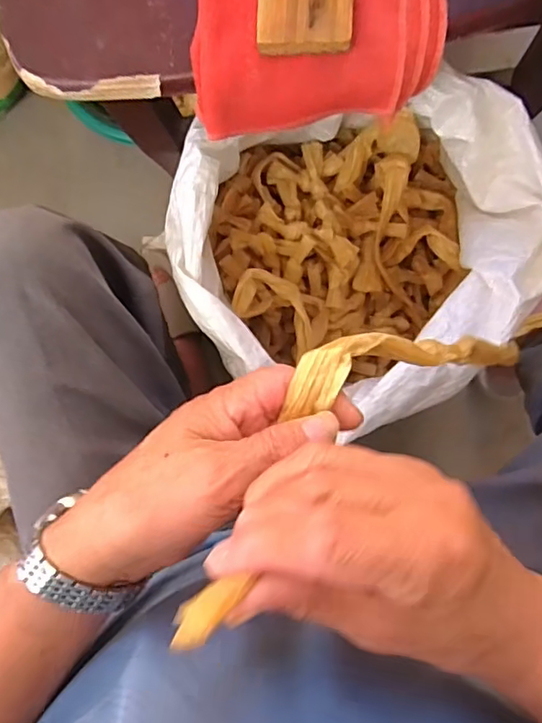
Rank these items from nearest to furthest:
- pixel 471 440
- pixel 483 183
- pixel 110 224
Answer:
pixel 483 183 < pixel 471 440 < pixel 110 224

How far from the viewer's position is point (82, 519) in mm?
248

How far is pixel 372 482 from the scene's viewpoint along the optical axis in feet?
0.657

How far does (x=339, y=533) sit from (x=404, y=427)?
708mm

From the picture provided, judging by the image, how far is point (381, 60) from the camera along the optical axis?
388 millimetres

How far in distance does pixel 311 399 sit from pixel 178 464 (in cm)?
7.3

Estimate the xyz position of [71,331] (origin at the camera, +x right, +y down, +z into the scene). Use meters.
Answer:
(-0.143, -0.020, 0.392)

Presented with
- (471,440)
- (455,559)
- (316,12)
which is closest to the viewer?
(455,559)

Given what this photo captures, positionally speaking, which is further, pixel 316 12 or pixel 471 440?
pixel 471 440

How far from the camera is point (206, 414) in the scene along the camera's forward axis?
256 mm

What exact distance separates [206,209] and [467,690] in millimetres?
375

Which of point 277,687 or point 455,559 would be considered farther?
point 277,687

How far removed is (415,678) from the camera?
10.22 inches

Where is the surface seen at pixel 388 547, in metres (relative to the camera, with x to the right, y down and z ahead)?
(0.039, 0.062, 0.177)

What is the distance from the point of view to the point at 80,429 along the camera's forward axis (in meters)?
0.393

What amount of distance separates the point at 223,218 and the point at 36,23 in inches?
8.92

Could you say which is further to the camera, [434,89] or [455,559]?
[434,89]

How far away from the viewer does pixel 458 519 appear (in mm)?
190

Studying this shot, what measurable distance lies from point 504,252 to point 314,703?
1.228ft

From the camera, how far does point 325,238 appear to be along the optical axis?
0.551 metres

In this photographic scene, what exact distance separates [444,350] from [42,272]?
0.276 m

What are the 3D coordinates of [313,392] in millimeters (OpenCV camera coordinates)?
(21, 16, 270)

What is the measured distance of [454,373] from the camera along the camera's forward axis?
0.457 m
